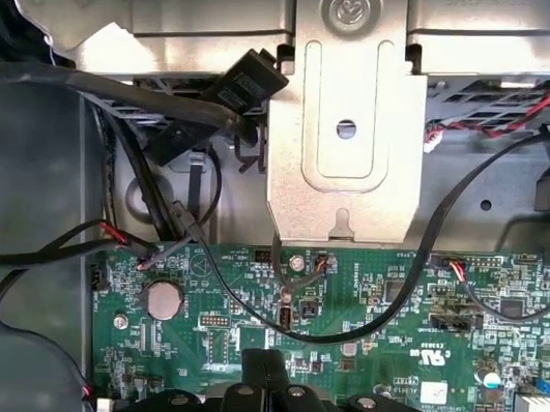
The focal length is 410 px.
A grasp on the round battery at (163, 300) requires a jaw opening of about 2.2 centimetres.
